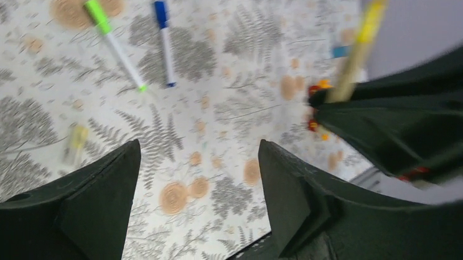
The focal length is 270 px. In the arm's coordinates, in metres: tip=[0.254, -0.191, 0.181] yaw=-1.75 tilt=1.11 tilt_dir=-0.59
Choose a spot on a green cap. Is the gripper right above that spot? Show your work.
Green cap: pixel (91, 5)
Where the gripper would land: (100, 142)
Offset right in the image: about -0.021 m
Offset up in the image: about 0.137 m
Image right, in the arm's axes = (cos(yaw), sin(yaw)) = (cos(-1.75), sin(-1.75)) = (-0.178, -0.984)
Image up, in the arm's axes = (-sin(yaw), cos(yaw)) = (0.984, -0.178)
Move = offset right * image right + offset up * image up = -0.021 * (-0.178, -0.984) + 0.137 * (0.984, -0.178) = (0.139, -0.004) m
Goal = tip + move = (0.254, -0.191) + (0.139, -0.004) = (0.393, -0.195) m
Distance to move = sqrt(0.139^2 + (-0.004)^2) = 0.139 m
Lined up (within 0.02 m)? 0.139 >= 0.02, so no
